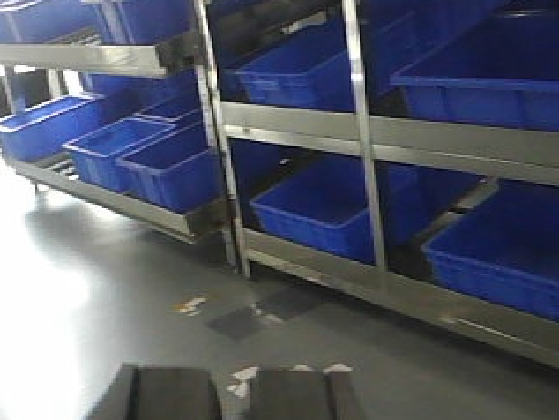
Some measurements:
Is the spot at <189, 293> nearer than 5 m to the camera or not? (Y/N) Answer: Y
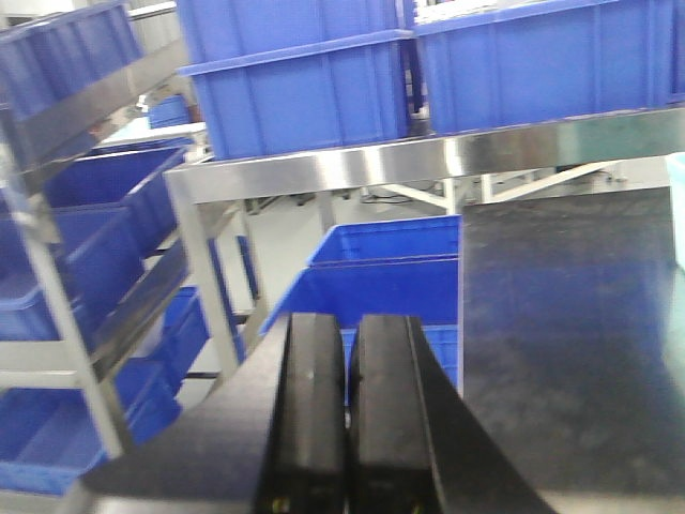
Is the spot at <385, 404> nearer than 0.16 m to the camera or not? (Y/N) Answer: Y
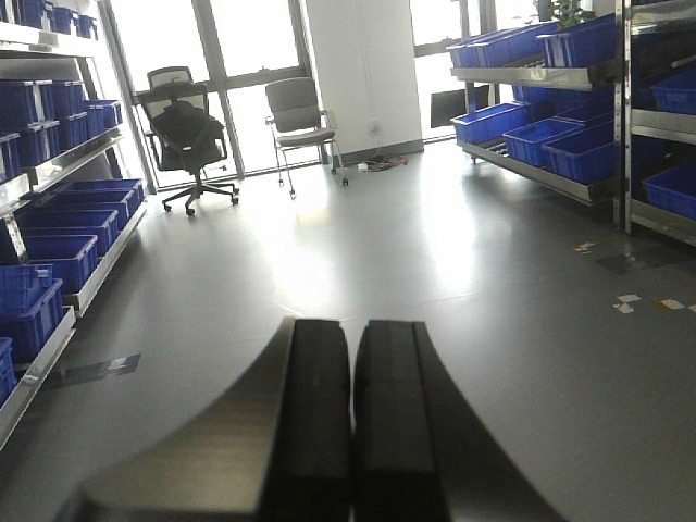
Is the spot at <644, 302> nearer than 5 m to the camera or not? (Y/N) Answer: Y
